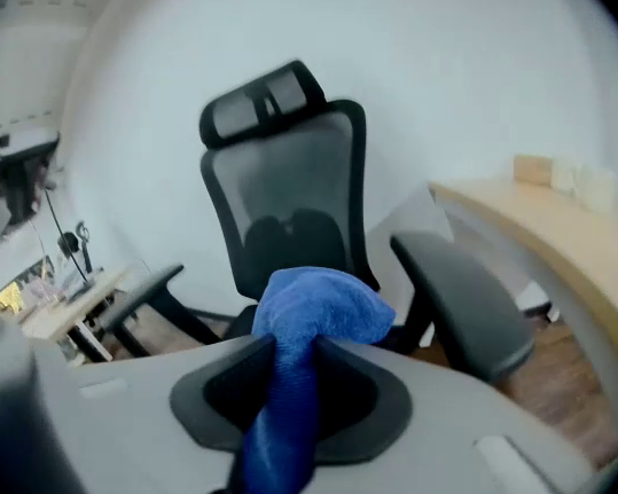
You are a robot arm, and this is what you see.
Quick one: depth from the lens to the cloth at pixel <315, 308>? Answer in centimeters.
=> about 10.5 cm
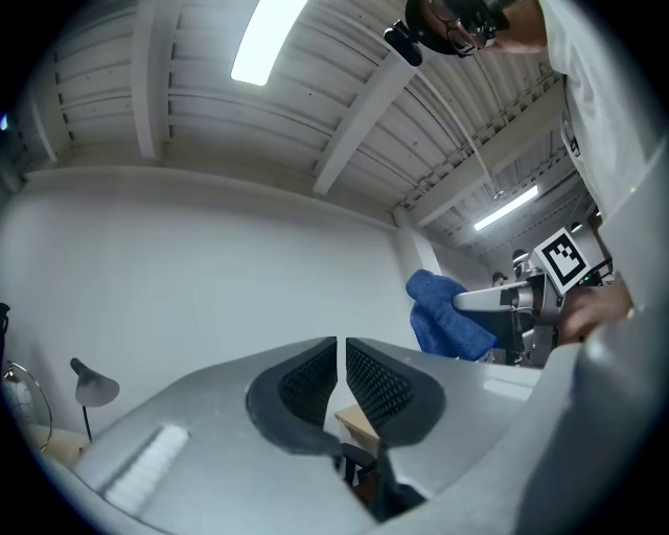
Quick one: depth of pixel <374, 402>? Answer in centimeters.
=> about 7.6 cm
